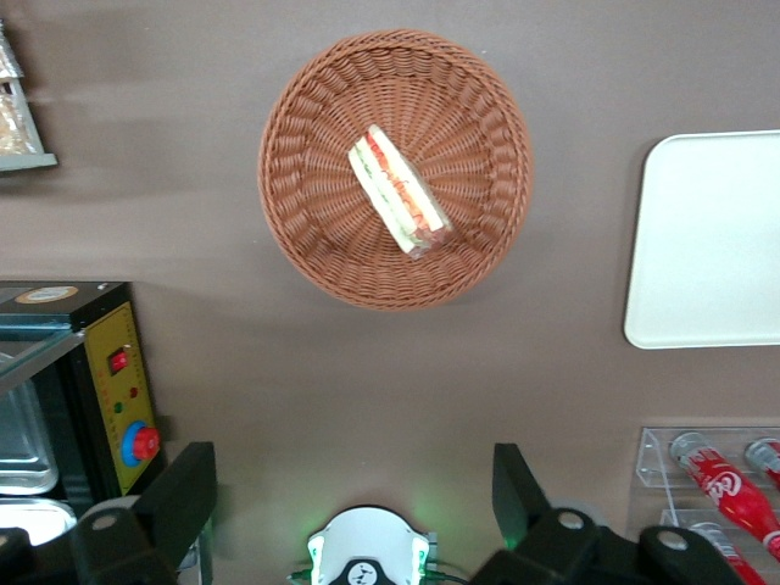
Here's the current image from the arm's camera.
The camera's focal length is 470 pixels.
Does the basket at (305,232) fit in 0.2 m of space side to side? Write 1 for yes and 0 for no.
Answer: 0
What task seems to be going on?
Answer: A gripper seems to be handling food items, perhaps putting a sandwich into a basket or taking it out.
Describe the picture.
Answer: A wrapped sandwich lies in a round woven basket on a grey-brown surface, with a white tray, red-labelled bottles in a clear holder, a black and yellow machine and dark gripper fingers around it.
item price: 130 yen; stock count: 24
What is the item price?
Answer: The item price is 130 yen.
